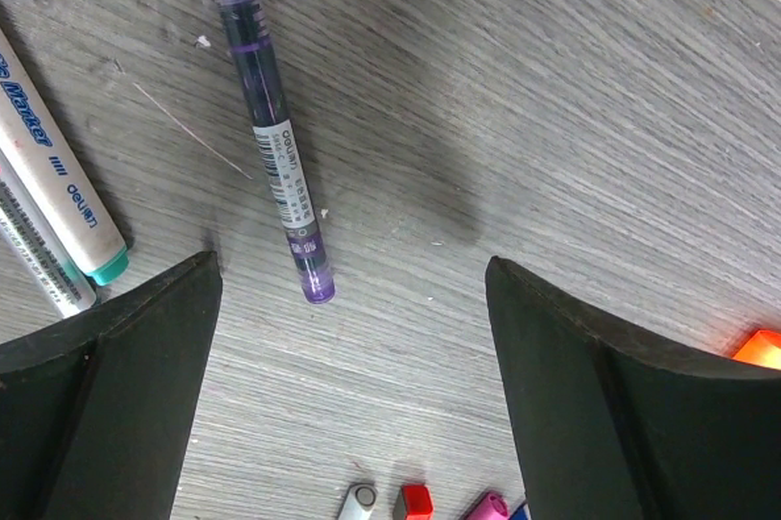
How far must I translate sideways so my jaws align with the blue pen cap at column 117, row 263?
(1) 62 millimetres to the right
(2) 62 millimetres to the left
2
